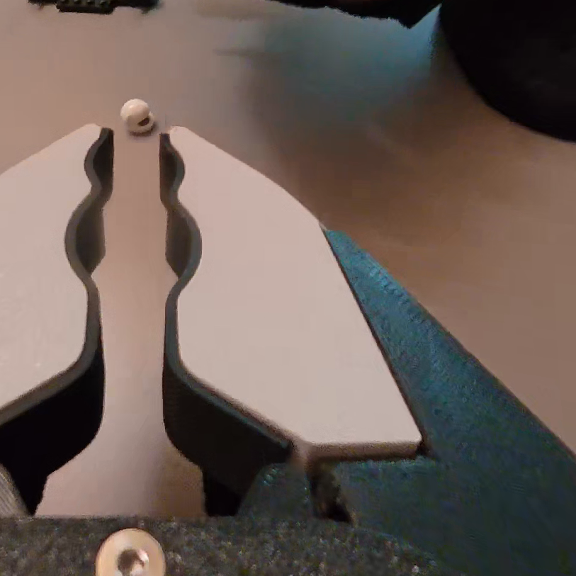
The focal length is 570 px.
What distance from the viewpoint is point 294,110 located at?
24.9cm

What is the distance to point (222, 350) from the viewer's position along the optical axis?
7.7 cm

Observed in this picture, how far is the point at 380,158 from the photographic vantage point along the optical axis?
0.237 metres

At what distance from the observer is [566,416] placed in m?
0.192

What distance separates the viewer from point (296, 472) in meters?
0.068
